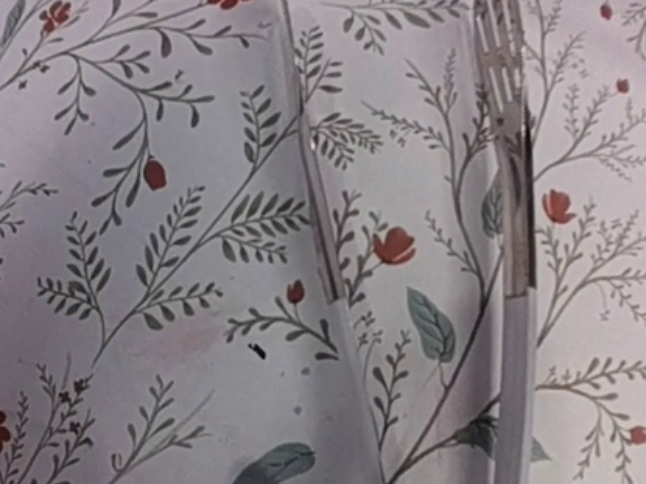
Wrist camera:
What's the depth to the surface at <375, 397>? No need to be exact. 15 cm or so.
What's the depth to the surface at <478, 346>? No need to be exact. 15 cm or so.
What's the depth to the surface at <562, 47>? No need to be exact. 18 cm or so.
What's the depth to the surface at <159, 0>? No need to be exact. 19 cm or so.
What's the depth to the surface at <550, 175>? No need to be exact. 16 cm or so.
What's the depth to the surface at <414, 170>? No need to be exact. 16 cm or so.
